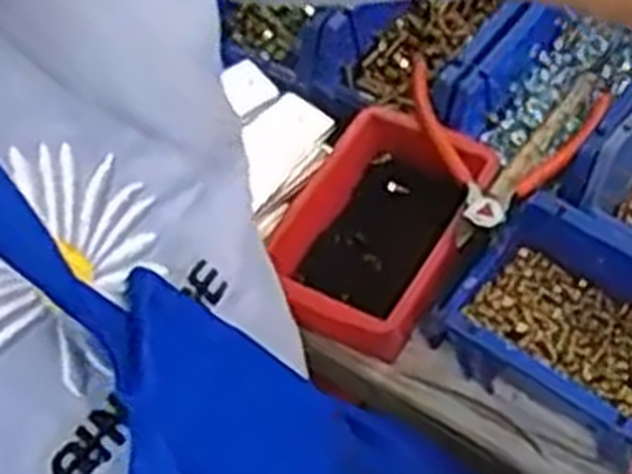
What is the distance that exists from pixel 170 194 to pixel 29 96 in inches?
1.46

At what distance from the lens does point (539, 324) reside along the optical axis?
2.078ft

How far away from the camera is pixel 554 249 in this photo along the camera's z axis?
63.2 cm

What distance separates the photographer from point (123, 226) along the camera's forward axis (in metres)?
0.247

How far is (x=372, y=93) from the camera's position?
29.57 inches

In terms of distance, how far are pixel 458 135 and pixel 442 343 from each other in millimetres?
132

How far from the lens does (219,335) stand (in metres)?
0.256

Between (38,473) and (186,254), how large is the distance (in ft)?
0.186

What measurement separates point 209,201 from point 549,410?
16.21 inches

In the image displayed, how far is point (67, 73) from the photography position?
0.760ft

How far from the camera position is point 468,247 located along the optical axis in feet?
2.116

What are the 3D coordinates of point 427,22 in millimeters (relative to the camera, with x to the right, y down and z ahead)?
(78, -147, 772)

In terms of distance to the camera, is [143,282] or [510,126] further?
[510,126]

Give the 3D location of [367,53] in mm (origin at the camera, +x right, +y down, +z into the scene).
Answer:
(36, -124, 767)

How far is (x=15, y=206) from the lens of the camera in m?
0.206

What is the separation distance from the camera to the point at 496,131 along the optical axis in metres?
0.711

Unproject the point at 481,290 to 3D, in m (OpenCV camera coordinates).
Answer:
(0.097, 0.031, 0.643)

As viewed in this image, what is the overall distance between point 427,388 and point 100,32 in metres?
0.441

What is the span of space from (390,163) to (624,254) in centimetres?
18.9
